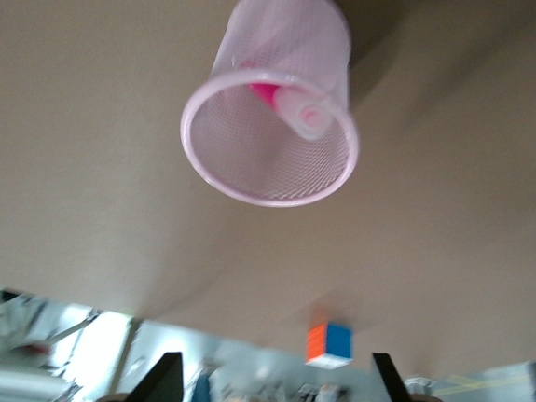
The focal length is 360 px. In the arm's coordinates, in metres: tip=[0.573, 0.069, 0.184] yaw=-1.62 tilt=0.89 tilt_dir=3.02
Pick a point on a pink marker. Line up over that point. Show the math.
Pink marker: pixel (294, 108)
Spot straight below the gripper: (295, 190)
Error right in the picture ~ -0.002 m
Error up in the picture ~ 0.041 m
Picture right, in the arm's axes = (cos(yaw), sin(yaw)) = (cos(-1.62), sin(-1.62)) = (-0.049, -0.999)
Picture up, in the arm's axes = (-sin(yaw), cos(yaw)) = (0.999, -0.049)
Move = error right * picture right + error up * picture up = -0.002 * (-0.049, -0.999) + 0.041 * (0.999, -0.049) = (0.041, 0.000) m
New position = tip + move = (0.573, 0.069) + (0.041, 0.000) = (0.614, 0.069) m
Distance to move = sqrt(0.041**2 + 0.000**2) = 0.041 m
Already lined up (within 0.02 m)? 0.041 >= 0.02, so no
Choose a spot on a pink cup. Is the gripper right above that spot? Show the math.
Pink cup: pixel (271, 121)
Spot straight below the gripper: (295, 190)
Error right in the picture ~ -0.020 m
Error up in the picture ~ 0.012 m
Picture right, in the arm's axes = (cos(yaw), sin(yaw)) = (cos(-1.62), sin(-1.62)) = (-0.049, -0.999)
Picture up, in the arm's axes = (-sin(yaw), cos(yaw)) = (0.999, -0.049)
Move = error right * picture right + error up * picture up = -0.020 * (-0.049, -0.999) + 0.012 * (0.999, -0.049) = (0.013, 0.019) m
New position = tip + move = (0.573, 0.069) + (0.013, 0.019) = (0.586, 0.088) m
Distance to move = sqrt(0.013**2 + 0.019**2) = 0.023 m
Lined up (within 0.02 m)? 0.023 >= 0.02, so no
